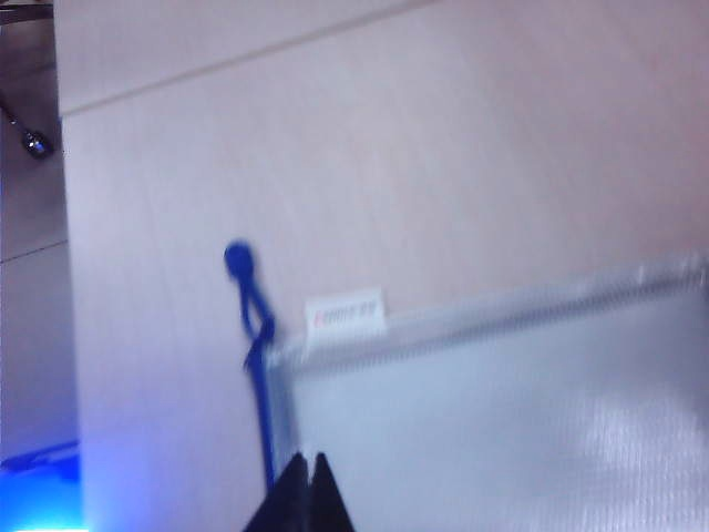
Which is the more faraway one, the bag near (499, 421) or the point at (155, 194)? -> point at (155, 194)
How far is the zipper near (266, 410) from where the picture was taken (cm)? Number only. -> 25.9
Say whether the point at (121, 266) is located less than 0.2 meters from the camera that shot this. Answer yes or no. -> no
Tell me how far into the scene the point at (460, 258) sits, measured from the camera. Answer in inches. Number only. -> 11.1
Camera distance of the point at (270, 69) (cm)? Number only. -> 36.2
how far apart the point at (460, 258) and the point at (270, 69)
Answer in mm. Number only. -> 199
